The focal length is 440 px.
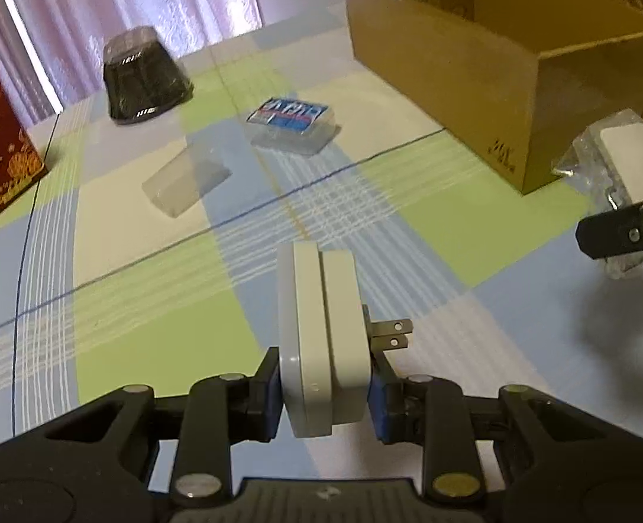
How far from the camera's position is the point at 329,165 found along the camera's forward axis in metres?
0.415

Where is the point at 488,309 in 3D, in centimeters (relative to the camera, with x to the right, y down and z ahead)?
(11.3, 3.3, 28.4)

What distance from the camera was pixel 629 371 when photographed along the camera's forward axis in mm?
229

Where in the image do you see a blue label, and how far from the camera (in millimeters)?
[294,126], 415 millimeters

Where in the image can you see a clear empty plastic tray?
[188, 182]

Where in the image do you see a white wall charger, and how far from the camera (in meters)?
(321, 342), 0.129 meters

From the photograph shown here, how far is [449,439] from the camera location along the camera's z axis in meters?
0.075

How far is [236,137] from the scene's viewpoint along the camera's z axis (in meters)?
0.474

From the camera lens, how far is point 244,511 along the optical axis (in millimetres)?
56

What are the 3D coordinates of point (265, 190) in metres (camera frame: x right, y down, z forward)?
(-0.053, -0.066, 0.406)

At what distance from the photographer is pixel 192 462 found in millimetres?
68

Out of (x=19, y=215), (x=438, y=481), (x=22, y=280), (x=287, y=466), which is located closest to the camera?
(x=438, y=481)

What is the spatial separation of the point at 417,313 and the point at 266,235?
14.6 centimetres

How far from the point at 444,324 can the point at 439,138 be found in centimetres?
21.4

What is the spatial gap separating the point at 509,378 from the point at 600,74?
0.814 feet

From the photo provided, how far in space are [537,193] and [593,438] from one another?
12.53 inches

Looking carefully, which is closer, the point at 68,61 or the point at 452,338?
the point at 452,338

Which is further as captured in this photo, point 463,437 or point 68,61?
point 68,61

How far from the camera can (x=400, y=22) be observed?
397mm

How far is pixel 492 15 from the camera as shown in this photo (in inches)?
20.92
